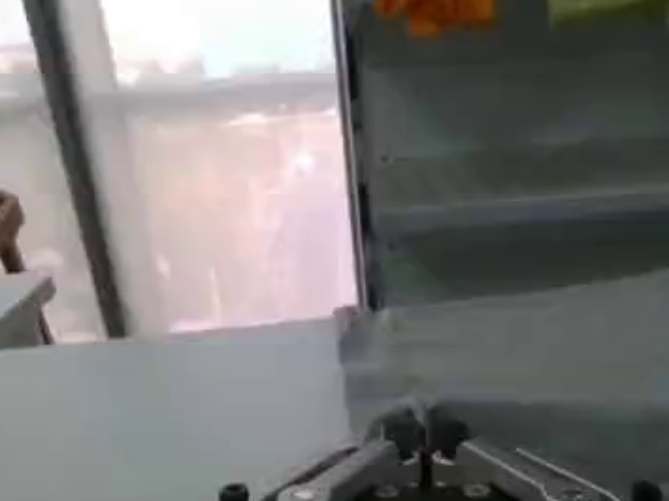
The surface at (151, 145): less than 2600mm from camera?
Yes
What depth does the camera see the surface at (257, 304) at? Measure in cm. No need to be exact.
173cm
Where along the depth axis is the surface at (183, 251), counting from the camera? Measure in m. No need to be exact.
1.71m
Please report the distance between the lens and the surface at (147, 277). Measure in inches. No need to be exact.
68in
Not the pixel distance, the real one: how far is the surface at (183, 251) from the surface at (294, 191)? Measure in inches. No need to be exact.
14in
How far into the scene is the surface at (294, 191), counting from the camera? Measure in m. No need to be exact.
1.63m
